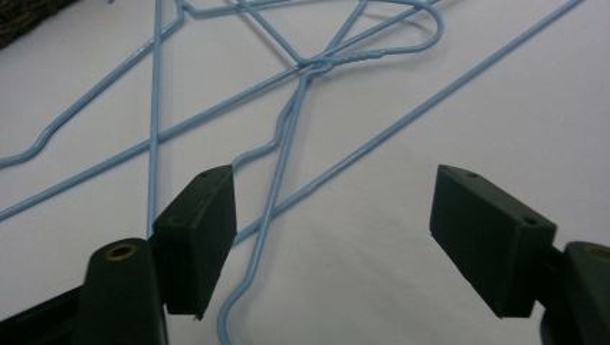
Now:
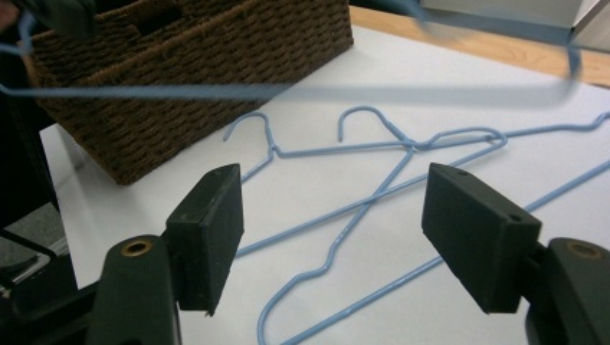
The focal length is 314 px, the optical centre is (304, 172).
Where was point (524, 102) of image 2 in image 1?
out of view
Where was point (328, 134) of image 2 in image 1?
out of view
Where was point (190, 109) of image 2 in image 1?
out of view
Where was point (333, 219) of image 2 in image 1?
[276, 86]
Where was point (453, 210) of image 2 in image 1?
on the gripper
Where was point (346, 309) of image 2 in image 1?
[307, 187]
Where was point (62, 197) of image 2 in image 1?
out of view
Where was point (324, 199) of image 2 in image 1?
[262, 63]
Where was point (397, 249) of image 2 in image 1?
[361, 111]
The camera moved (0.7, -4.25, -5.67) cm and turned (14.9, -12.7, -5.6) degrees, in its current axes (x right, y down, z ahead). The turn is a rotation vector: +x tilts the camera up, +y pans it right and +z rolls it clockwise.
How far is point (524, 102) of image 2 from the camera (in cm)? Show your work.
In image 1: out of view, so can't triangulate
Estimated depth ~ 32.0 cm
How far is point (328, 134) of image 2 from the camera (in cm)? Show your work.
In image 1: out of view, so can't triangulate
Estimated depth ~ 35.1 cm
